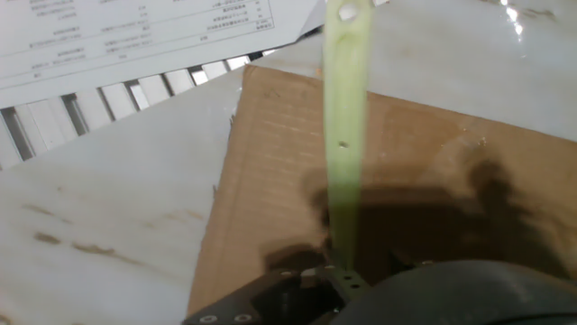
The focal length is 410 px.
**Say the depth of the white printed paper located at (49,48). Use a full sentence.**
The white printed paper located at (49,48) lies at roughly 297 mm from the camera.

